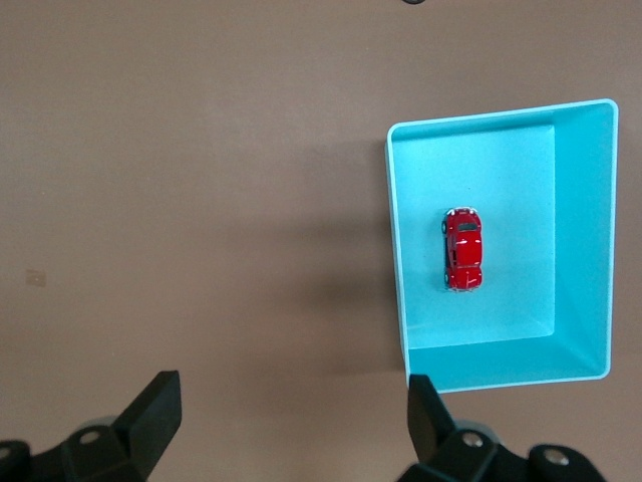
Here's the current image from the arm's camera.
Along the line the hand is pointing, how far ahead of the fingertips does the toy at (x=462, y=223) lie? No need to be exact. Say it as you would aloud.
thirty-four centimetres
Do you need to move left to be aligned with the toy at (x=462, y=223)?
no
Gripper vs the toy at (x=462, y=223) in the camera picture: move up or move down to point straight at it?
up
